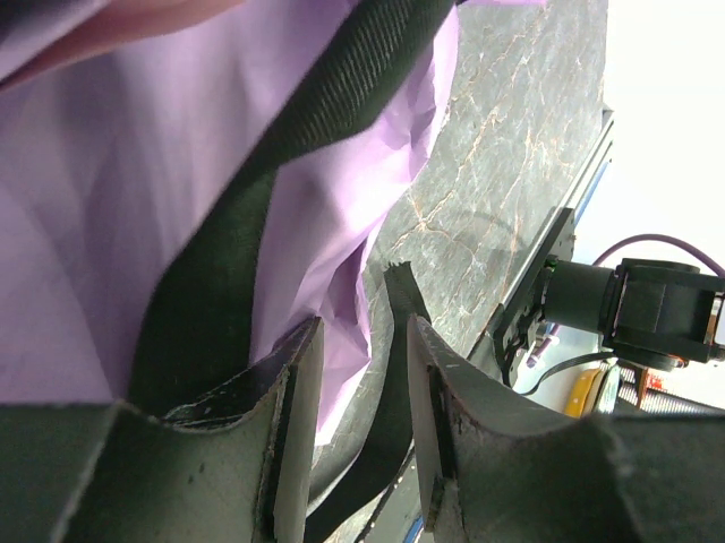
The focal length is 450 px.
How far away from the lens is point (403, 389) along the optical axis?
9.99 inches

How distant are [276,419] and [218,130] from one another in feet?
0.278

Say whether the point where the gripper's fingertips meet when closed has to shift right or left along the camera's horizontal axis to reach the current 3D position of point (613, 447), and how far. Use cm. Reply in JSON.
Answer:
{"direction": "right", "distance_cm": 1.9}

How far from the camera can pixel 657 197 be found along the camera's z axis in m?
0.634

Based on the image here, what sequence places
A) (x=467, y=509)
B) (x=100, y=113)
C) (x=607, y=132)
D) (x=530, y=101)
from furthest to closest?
(x=607, y=132), (x=530, y=101), (x=100, y=113), (x=467, y=509)

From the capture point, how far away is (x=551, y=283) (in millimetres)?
415

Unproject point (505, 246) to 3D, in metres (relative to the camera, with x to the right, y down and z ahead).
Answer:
(0.111, -0.022, 0.361)

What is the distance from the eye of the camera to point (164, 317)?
0.118m

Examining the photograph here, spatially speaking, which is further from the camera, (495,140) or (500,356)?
(500,356)

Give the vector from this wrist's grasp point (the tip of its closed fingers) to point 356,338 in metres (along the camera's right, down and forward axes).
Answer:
(-0.004, 0.010, 0.043)

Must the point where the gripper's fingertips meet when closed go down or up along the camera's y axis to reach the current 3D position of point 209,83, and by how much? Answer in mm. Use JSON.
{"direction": "up", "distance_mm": 70}

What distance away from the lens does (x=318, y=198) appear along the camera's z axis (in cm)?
13.4

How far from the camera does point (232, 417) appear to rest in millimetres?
71

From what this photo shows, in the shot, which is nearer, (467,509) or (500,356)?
(467,509)

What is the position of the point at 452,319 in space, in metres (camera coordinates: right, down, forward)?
(0.058, 0.032, 0.307)

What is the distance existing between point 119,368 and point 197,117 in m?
0.070

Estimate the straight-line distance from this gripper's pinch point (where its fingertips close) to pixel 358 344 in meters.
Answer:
0.046

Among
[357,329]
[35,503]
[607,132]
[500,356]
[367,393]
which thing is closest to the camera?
[35,503]

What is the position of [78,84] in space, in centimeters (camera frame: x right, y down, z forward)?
(-6.4, -4.2, 9.7)

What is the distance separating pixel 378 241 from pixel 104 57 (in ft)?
0.462

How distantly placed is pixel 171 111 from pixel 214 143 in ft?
0.047

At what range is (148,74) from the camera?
0.348 feet

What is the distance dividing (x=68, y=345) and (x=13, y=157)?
4.5 centimetres

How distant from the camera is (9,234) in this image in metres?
0.095

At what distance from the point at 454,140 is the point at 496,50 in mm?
75

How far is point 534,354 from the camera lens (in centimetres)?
48.2

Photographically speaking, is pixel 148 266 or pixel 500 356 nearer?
pixel 148 266
